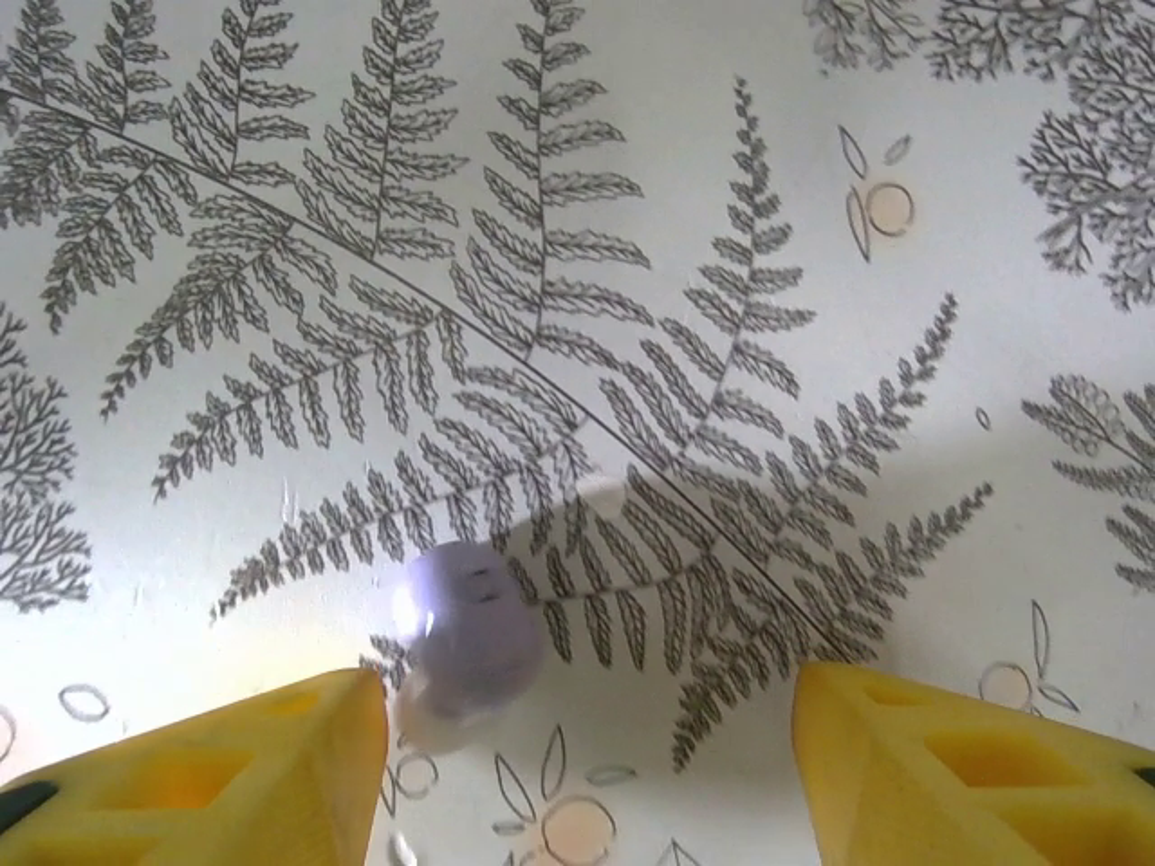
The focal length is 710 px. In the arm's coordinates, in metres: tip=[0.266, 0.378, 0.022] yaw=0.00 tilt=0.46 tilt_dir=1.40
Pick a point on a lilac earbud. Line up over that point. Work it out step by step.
Lilac earbud: at (479, 644)
Going straight down, the gripper lands at: (587, 685)
Offset right in the picture: about -0.015 m
Offset up in the picture: about 0.008 m
Picture right, in the arm's axes = (cos(yaw), sin(yaw)) = (cos(0.00), sin(0.00)) = (1.000, 0.000)
Picture up, in the arm's axes = (-sin(yaw), cos(yaw)) = (0.000, 1.000)
Move = offset right * picture right + offset up * picture up = -0.015 * (1.000, 0.000) + 0.008 * (0.000, 1.000) = (-0.015, 0.008) m
Target = tip + move = (0.266, 0.378) + (-0.015, 0.008) = (0.251, 0.386) m
Distance to move = sqrt((-0.015)^2 + 0.008^2) = 0.017 m
Lined up to begin with (within 0.02 m)? 0.017 < 0.02, so yes
